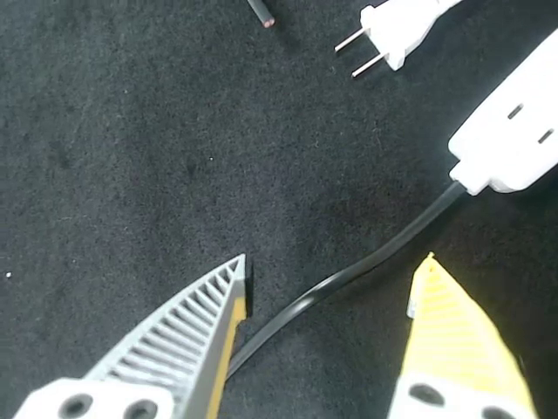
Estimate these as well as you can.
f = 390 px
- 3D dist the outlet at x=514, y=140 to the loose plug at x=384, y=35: 5.9cm
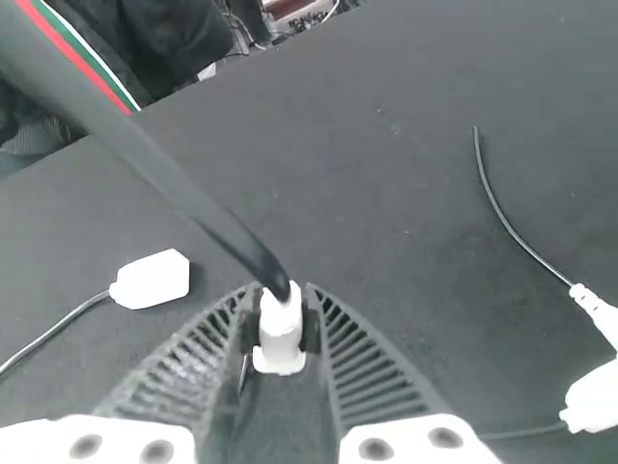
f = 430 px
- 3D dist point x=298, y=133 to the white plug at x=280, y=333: 24.7cm
